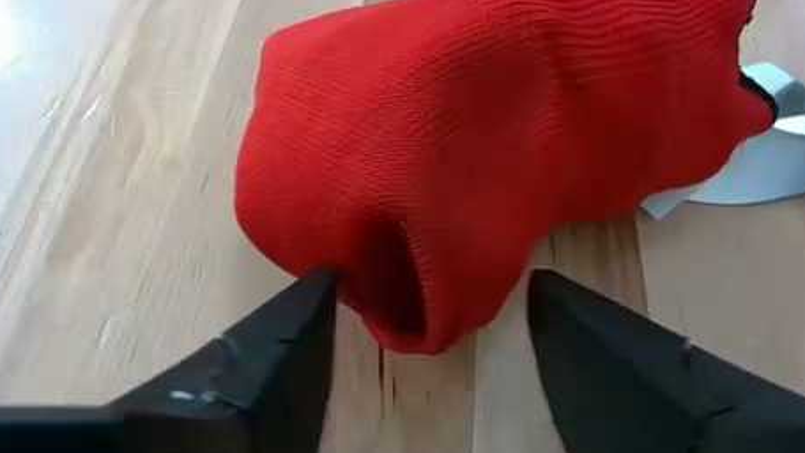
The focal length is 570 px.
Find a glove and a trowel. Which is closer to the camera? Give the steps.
Glove: at (482, 108), depth ≈ 10.3 cm
Trowel: at (797, 161), depth ≈ 17.1 cm
Depths: 10.3 < 17.1
Closer: glove
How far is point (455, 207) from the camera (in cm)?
10.2
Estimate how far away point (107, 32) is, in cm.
19.5
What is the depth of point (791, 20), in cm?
21.2
